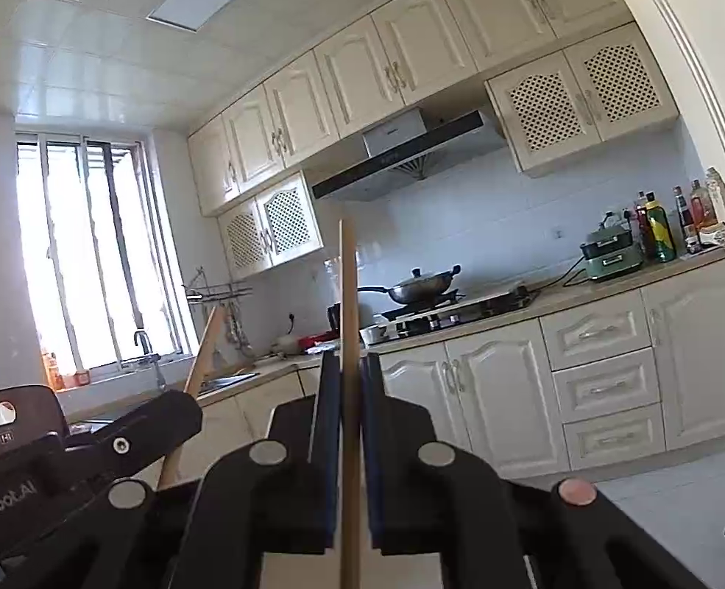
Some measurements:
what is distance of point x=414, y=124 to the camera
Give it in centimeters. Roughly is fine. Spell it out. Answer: One hundred eighty-six centimetres.
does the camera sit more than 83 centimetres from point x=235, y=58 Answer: Yes.
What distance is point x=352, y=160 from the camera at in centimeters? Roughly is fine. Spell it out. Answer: Two hundred twenty-six centimetres.
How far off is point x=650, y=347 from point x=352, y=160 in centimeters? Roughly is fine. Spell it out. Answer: One hundred sixty-four centimetres.
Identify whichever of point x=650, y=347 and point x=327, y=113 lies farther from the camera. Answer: Point x=327, y=113.
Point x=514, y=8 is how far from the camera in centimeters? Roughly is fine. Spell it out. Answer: One hundred fifty centimetres.
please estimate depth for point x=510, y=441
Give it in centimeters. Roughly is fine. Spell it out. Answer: One hundred sixty-six centimetres.
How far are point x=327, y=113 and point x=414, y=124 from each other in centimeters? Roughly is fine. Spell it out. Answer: Forty-four centimetres.
